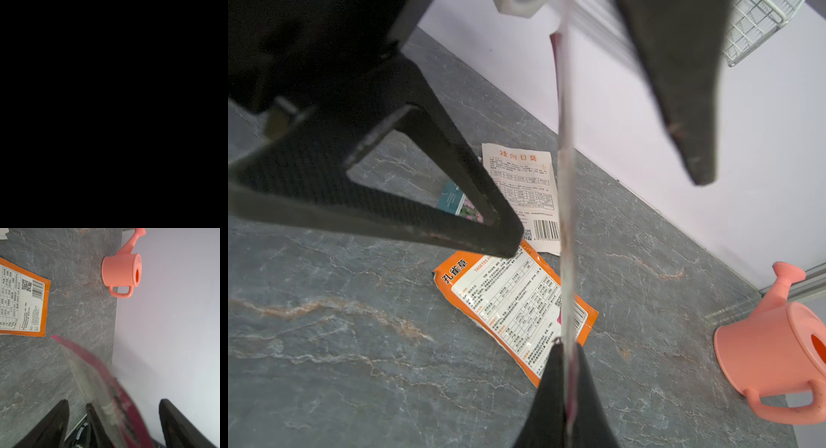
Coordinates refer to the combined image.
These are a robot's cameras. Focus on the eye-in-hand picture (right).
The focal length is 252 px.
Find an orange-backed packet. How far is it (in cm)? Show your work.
Position in the image: (516, 309)
Endpoints: (484, 329), (548, 265)
Apparent size = sqrt((548 - 484)^2 + (329 - 265)^2) = 91 px
Actual size ≈ 10.2 cm
Depth = focal length * actual size / apparent size = 252 * 10.2 / 91 = 28.2 cm
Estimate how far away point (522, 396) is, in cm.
23.8
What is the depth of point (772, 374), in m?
0.34
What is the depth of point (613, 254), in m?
0.41
